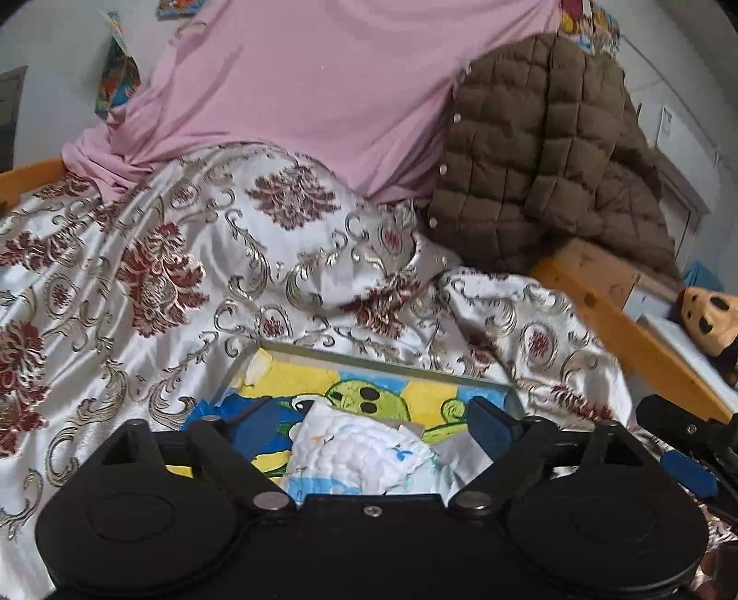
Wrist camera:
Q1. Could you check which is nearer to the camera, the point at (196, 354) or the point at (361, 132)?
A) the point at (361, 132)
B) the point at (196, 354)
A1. B) the point at (196, 354)

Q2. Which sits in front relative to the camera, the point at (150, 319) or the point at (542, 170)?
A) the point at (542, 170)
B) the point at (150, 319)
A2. B) the point at (150, 319)

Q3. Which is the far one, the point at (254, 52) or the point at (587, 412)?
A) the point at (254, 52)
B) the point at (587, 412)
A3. A) the point at (254, 52)

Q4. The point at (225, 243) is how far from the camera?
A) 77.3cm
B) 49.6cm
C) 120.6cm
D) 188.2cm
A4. B) 49.6cm

